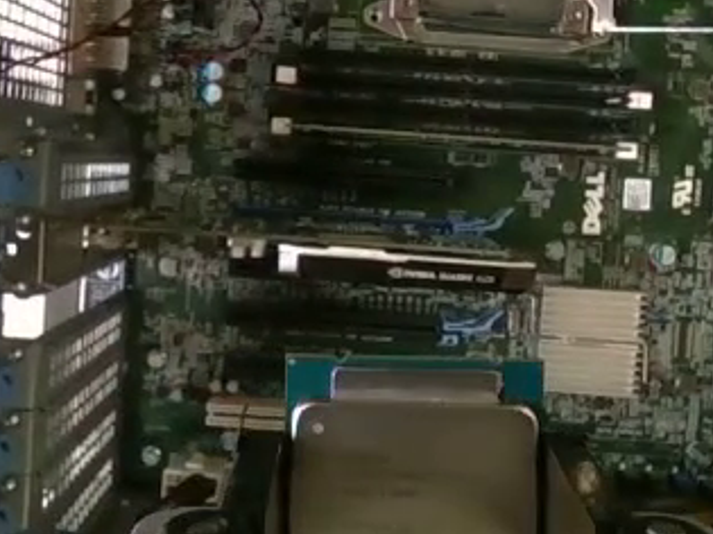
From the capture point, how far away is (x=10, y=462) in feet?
0.889

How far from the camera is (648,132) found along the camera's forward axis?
36.7 cm

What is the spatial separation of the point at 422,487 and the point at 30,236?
162 mm

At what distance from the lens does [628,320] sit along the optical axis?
0.375 m

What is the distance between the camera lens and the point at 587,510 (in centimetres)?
13.0

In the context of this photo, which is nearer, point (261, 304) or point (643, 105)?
point (643, 105)

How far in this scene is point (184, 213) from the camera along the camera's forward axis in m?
0.375

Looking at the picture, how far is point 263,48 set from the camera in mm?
365

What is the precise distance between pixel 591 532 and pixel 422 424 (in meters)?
0.039

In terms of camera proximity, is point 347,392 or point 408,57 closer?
point 347,392

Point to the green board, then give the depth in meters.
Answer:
[705,207], 0.376 meters

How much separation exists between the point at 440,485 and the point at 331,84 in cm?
23.3

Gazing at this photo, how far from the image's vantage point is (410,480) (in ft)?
0.524

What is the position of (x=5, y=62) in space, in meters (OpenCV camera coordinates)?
(-0.110, -0.064, 0.274)

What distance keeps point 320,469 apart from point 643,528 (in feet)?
0.202

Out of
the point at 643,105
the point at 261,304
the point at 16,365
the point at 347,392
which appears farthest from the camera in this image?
the point at 261,304

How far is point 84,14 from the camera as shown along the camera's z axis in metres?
0.341

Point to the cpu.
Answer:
[415, 507]

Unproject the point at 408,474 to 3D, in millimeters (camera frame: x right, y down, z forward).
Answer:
(9, 36, 160)
